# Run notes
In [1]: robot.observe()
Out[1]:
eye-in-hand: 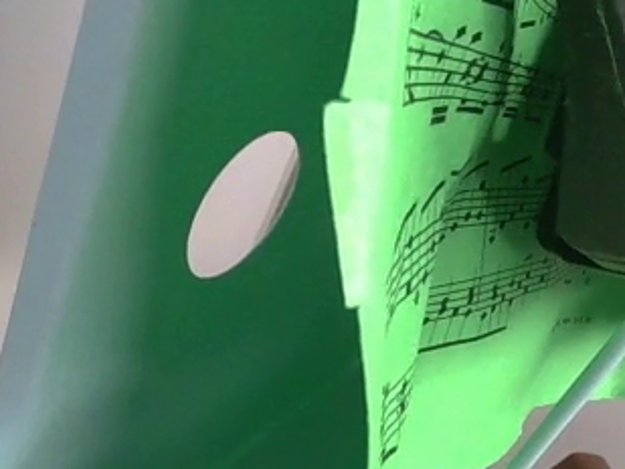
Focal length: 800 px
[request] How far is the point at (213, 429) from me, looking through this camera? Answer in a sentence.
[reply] It's roughly 5.4 inches from the lens.
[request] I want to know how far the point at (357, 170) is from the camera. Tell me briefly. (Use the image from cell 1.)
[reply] 2.6 inches.
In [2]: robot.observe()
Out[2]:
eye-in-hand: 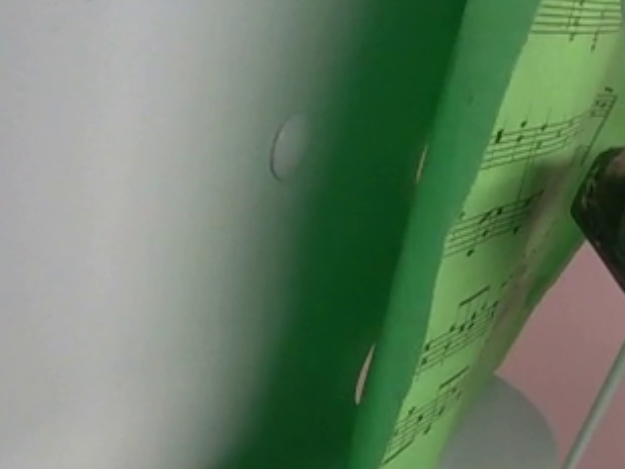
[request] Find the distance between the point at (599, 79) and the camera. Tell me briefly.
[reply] Close to 7.5 inches.
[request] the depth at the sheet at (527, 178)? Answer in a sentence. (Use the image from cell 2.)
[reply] It's roughly 6.9 inches from the lens.
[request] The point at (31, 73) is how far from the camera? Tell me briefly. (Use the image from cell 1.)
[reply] 23.4 inches or so.
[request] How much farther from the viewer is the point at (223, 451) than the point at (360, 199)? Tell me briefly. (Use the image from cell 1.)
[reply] About 2.9 inches further away.
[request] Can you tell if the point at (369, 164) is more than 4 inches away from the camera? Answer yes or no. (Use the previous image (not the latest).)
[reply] no
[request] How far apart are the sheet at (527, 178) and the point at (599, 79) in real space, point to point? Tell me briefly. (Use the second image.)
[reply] About 1.5 inches apart.
